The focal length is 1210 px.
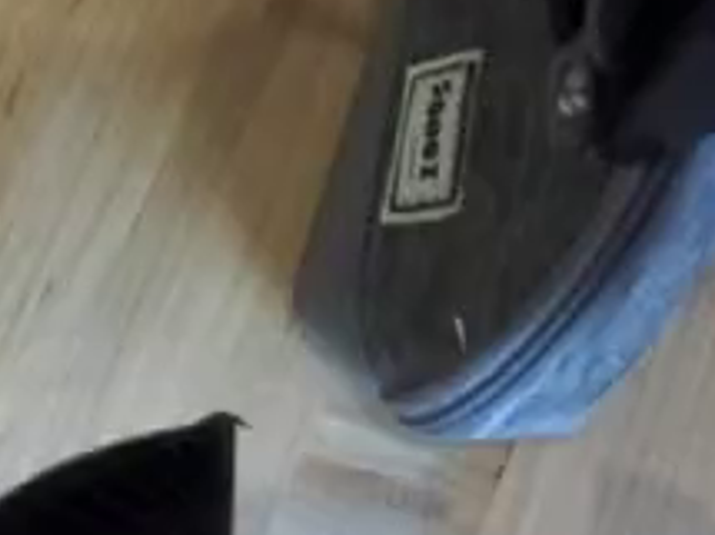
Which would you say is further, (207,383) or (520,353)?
(207,383)

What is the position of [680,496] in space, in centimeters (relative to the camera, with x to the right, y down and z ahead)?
(7.8, 5.6, 29.9)

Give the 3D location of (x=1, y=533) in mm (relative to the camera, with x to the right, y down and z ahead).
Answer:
(-41, 31, 135)

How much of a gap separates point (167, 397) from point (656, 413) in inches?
4.72

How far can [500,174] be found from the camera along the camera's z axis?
243 mm

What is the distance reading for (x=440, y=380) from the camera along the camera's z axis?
24.5 cm

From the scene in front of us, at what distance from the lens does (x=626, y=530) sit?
29.4 cm

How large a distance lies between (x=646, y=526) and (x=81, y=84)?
176 millimetres

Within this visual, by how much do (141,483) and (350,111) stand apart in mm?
177

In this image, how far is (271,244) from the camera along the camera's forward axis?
301mm

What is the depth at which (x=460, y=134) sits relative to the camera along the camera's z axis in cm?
25.7

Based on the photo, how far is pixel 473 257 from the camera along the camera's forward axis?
244 mm

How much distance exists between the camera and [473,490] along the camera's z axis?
291 mm

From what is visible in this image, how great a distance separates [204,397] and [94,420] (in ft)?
0.09

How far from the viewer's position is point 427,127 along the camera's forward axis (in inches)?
10.51

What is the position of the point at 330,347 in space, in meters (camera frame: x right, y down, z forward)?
(-0.007, 0.020, 0.296)

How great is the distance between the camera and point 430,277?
255mm

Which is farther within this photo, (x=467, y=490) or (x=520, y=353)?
(x=467, y=490)

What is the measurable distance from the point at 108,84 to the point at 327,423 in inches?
3.99

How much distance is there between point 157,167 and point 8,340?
2.24 inches
